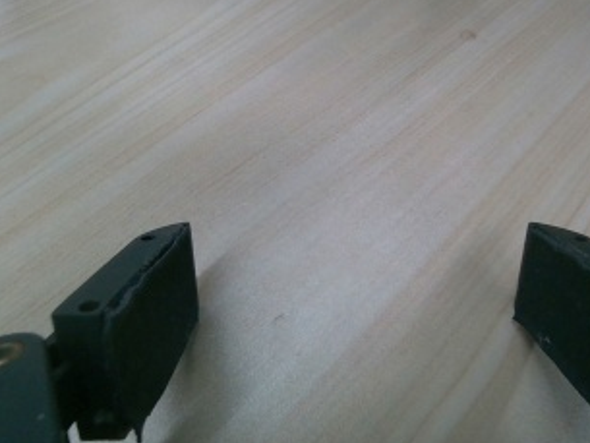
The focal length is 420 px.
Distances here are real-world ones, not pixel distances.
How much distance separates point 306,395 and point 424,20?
137 mm

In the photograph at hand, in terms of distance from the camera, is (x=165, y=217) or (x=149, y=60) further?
(x=149, y=60)

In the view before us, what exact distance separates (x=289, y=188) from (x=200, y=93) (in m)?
0.048

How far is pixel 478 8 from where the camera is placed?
15.6 centimetres

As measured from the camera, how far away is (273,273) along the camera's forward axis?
0.109 m

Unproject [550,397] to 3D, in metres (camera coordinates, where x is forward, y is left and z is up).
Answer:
(0.091, -0.058, -0.040)

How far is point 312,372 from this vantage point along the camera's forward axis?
9.7cm

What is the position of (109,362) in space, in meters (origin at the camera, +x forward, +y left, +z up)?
(0.060, 0.026, -0.020)

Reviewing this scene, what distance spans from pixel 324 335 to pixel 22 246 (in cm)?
8.4

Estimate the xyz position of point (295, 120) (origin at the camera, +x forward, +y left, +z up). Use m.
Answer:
(0.133, 0.000, 0.032)

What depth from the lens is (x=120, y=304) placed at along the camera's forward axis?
6.3cm

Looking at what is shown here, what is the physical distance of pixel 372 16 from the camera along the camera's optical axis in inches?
6.14

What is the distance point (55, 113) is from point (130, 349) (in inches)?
4.14

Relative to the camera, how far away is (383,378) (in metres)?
0.095

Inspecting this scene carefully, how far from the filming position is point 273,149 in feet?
0.419

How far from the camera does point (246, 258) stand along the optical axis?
0.364 feet

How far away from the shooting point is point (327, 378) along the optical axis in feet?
0.314

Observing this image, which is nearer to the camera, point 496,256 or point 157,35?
point 496,256

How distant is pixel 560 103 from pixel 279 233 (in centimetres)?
10.2

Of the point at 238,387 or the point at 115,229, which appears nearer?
the point at 238,387

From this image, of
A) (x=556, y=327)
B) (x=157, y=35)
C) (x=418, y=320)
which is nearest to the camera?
(x=556, y=327)

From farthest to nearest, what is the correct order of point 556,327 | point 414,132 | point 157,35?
point 157,35, point 414,132, point 556,327

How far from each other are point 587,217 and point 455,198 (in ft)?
0.120
